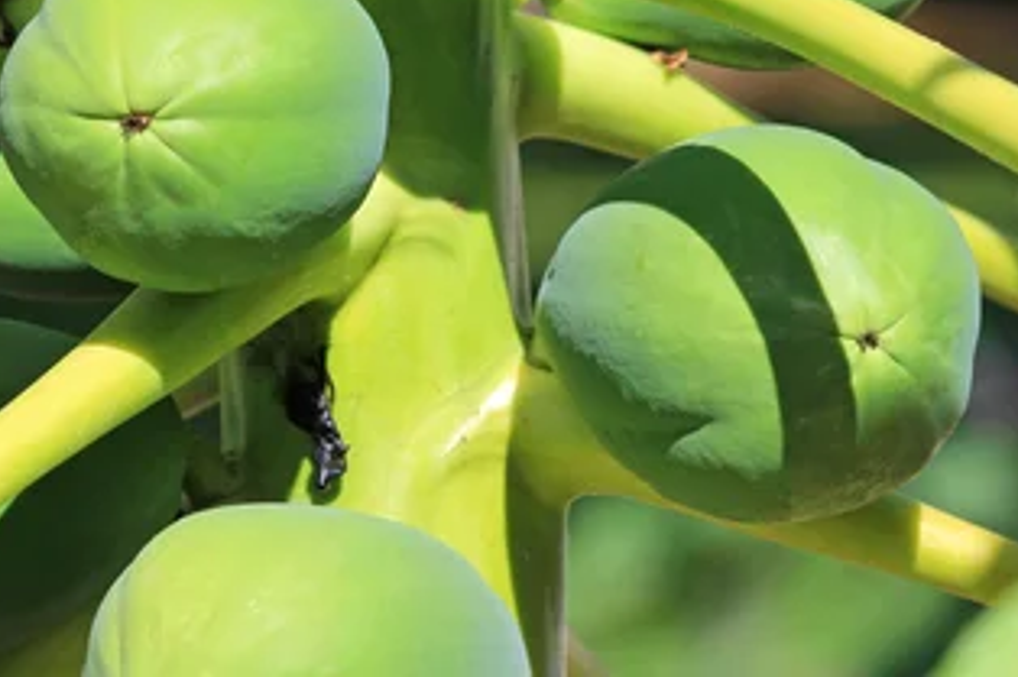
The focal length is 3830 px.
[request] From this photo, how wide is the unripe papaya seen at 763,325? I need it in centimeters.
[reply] 10.2 cm.
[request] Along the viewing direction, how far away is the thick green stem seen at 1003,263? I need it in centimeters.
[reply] 99.9 cm.
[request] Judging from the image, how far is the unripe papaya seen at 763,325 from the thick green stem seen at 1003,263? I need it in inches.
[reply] 5.3 in.
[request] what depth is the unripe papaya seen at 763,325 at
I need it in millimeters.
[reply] 886 mm.
